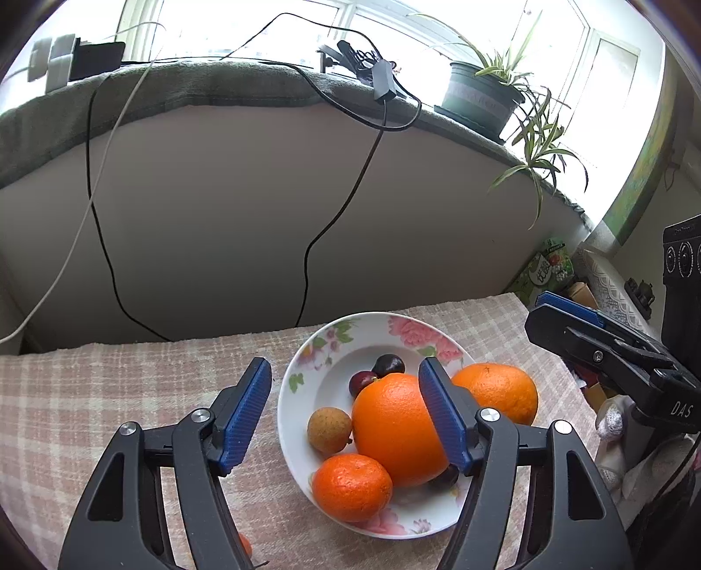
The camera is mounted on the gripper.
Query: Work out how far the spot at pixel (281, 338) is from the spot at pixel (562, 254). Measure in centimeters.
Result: 78.4 centimeters.
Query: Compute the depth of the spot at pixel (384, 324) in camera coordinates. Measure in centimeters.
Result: 22.6 centimeters.
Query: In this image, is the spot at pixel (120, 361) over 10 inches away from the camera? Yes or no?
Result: No.
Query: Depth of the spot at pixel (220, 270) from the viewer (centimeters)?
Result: 30.0 centimeters.
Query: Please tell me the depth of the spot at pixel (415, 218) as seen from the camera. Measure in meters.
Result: 0.375 meters.
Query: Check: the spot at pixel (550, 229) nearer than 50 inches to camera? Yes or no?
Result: Yes.
